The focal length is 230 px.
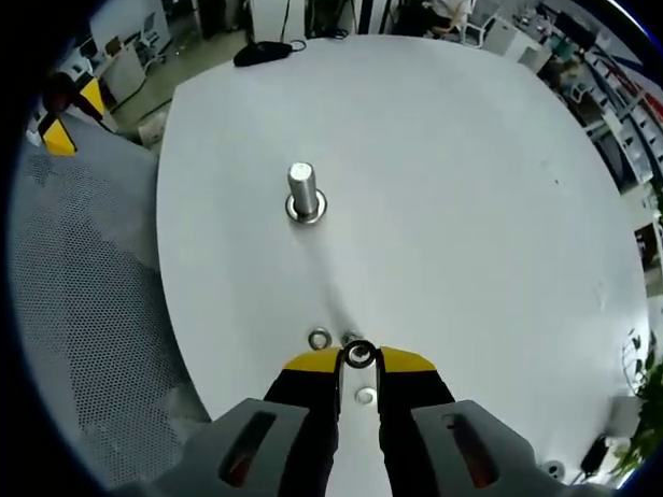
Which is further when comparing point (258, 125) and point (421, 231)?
point (258, 125)

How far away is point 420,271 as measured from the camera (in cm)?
19.4

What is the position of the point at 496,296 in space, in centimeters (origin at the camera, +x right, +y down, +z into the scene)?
(16.8, 5.0, 18.6)

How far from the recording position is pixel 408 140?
23.8 centimetres

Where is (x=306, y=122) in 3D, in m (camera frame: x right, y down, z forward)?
(-0.033, -0.152, 0.244)

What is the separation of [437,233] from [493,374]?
0.162 m

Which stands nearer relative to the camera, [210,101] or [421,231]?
[421,231]

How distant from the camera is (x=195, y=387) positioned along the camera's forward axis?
160 mm

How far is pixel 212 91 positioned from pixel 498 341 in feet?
1.723

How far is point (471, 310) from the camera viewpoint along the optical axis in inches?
7.21

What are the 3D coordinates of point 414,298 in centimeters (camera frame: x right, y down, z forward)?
(7.2, 4.4, 18.7)

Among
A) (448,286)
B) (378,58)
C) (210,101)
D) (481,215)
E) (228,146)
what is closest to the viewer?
(448,286)

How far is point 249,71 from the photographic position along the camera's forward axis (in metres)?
0.290

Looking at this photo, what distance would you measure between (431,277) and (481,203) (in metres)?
0.114

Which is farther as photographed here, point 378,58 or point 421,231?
point 378,58

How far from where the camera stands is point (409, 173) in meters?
0.224

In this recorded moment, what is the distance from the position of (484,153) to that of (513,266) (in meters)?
0.159

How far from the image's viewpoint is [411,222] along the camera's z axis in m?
0.207

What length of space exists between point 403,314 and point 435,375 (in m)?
0.113

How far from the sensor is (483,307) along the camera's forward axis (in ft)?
0.602

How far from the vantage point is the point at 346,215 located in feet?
0.683

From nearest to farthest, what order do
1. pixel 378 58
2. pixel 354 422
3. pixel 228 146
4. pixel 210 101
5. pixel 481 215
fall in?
pixel 354 422 < pixel 481 215 < pixel 228 146 < pixel 210 101 < pixel 378 58

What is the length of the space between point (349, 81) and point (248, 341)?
356 mm
